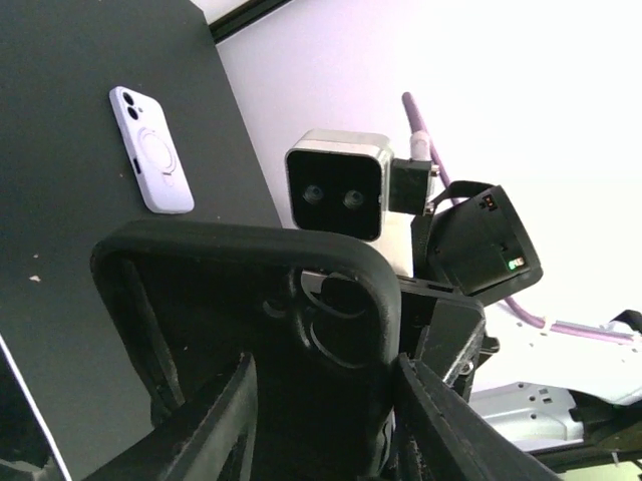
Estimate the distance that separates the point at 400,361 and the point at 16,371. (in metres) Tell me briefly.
They're about 0.274 metres apart.
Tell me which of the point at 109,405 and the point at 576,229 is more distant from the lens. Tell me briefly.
The farther one is the point at 576,229.
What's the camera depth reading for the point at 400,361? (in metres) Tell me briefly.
0.089 metres or so.
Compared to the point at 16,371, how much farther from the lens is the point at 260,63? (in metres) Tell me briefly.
Looks like 0.558 metres.
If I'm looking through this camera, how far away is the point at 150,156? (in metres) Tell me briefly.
Maybe 0.443 metres.
